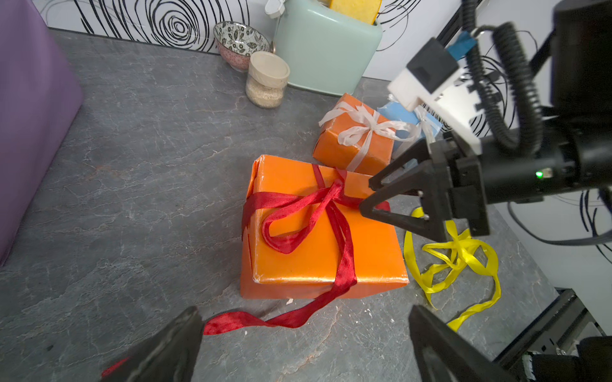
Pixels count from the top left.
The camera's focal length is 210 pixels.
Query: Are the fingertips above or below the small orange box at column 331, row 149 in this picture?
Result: Below.
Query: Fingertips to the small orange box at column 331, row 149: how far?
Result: Around 0.337 meters.
